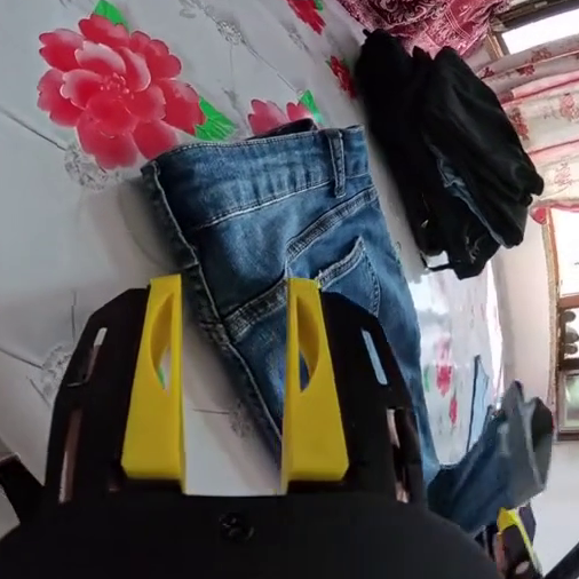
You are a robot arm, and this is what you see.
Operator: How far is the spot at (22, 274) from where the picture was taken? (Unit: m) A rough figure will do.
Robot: Close to 0.13 m.
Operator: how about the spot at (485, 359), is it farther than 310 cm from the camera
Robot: no
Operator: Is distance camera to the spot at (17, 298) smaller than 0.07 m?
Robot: no
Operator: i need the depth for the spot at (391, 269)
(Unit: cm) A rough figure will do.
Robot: It's roughly 38 cm from the lens.
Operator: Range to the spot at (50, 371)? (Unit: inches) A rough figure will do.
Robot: That's 5 in.
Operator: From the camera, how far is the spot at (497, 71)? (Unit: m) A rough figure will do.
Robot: Estimated at 1.31 m.
